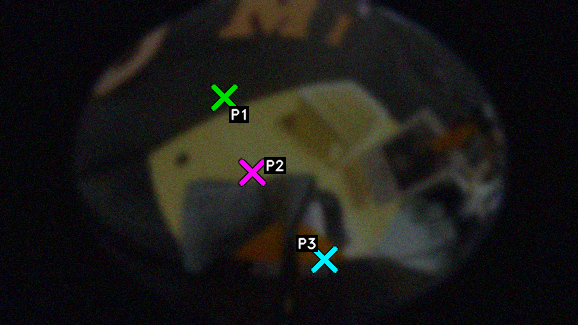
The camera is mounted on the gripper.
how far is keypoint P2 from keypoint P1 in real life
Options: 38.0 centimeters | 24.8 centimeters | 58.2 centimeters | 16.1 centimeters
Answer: 38.0 centimeters
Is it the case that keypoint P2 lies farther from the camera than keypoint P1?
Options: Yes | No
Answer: No
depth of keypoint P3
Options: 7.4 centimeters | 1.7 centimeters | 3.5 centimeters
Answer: 7.4 centimeters
